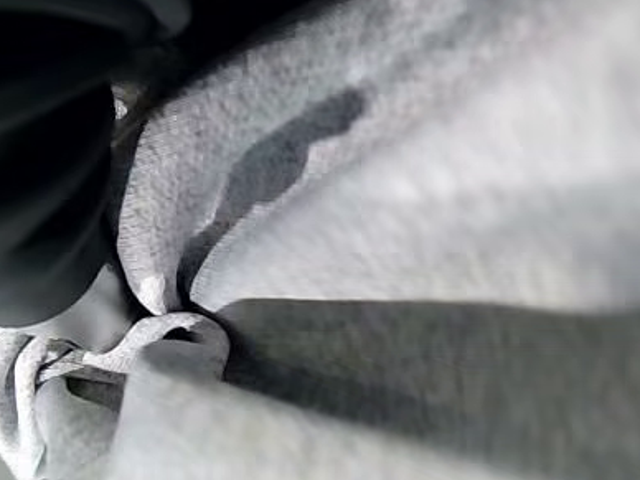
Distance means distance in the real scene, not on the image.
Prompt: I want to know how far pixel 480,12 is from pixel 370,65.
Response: 0.6 inches

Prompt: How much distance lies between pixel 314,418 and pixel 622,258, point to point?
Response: 1.7 inches

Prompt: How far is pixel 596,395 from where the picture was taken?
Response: 2.6 inches

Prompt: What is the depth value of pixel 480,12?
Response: 3.1 inches

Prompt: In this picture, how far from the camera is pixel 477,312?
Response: 3.1 inches

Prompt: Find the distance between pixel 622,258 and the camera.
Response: 2.8 inches

